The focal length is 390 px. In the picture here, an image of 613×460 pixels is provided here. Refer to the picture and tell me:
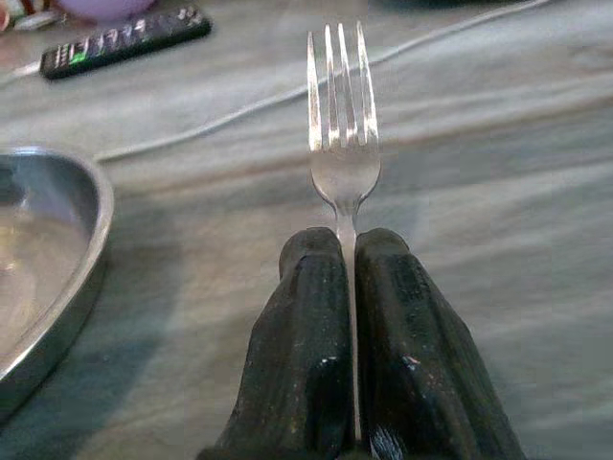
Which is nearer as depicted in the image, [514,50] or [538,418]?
[538,418]

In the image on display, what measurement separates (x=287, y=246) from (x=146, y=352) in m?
0.062

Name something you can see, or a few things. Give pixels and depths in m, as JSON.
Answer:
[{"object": "fork", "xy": [346, 172], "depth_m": 0.130}]

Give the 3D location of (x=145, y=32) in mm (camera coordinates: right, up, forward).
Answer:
(-149, 179, 358)

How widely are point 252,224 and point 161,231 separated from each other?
40 millimetres

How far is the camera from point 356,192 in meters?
0.126

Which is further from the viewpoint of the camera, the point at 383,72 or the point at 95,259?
the point at 383,72

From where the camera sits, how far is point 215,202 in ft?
0.578

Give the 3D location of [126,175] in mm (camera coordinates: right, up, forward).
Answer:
(-94, 26, 203)

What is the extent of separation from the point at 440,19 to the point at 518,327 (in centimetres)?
27.3

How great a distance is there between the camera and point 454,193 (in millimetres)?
159

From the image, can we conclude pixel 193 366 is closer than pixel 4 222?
Yes

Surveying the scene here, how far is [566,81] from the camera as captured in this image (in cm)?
21.2

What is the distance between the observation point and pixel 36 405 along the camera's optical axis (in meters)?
0.116

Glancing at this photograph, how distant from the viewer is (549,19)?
10.82 inches

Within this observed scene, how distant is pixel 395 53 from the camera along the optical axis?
0.885 ft

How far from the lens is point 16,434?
0.110 meters

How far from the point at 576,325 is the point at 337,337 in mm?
89
